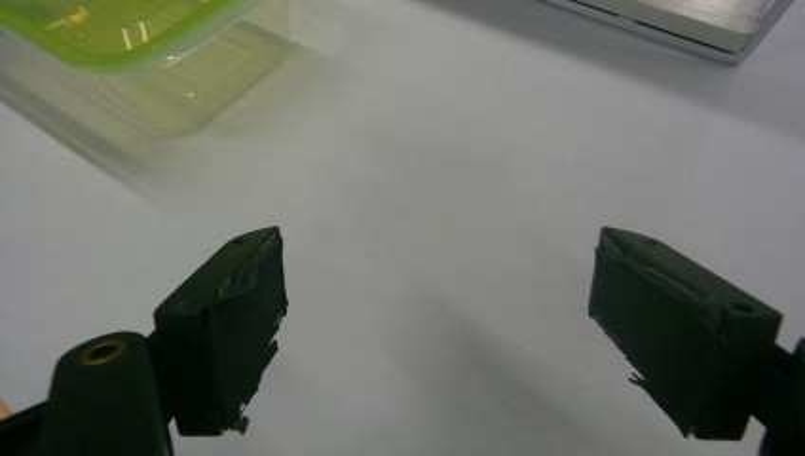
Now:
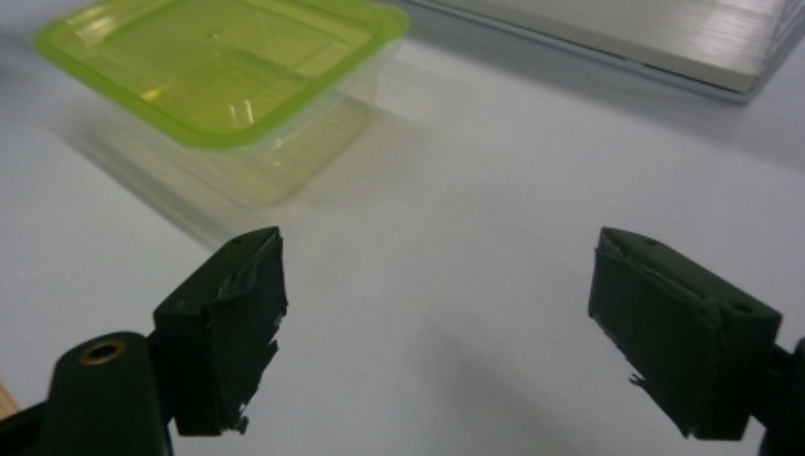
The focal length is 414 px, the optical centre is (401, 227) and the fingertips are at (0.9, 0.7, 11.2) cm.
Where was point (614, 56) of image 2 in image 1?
[607, 12]
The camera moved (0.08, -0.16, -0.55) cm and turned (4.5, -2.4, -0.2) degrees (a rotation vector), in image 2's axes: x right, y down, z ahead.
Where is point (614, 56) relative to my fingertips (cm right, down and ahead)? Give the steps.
Match in image 1: (607, 12)
Lens distortion: small
Without the rotation = (607, 12) rotated by (-4.5, 2.4, 0.2) degrees = (622, 48)
Parallax in x = 622 - 614 = 8 px, too small to triangulate
Depth by eye ≈ 23.3 cm
Right of the camera = (x - centre x) · depth / focal length = (614 - 401) · 23.3 / 414 = 12.0 cm
Down from the camera = (y - centre y) · depth / focal length = (56 - 227) · 23.3 / 414 = -9.6 cm
Offset = (right, down, depth) - fingertips = (12.0, -9.6, 23.3) - (0.9, 0.7, 11.2) = (11.1, -10.3, 12.1) cm
Between the fingers? no
